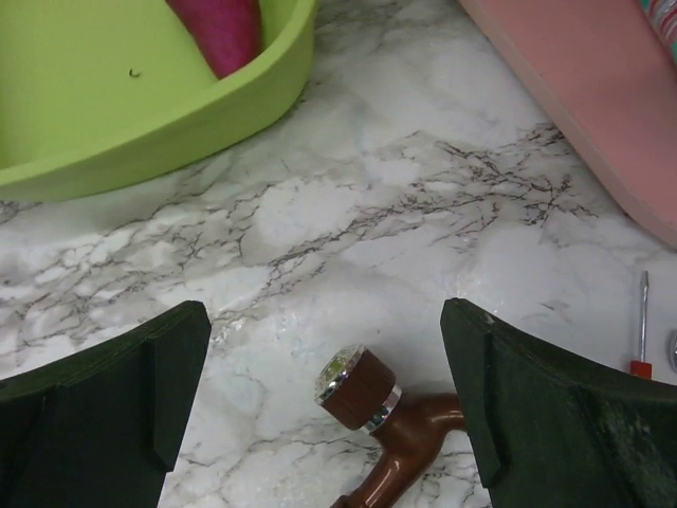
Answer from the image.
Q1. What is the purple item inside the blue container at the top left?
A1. The container is green, and the item looks like a purple sweet potato.

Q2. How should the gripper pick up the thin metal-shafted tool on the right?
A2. Grip it by its handle rather than by the thin metal shaft.

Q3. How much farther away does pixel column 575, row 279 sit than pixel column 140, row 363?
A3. approx. 5.0 inches

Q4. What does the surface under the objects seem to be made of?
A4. White marble or a marble-look material

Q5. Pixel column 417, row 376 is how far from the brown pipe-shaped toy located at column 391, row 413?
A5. approx. 1.3 inches

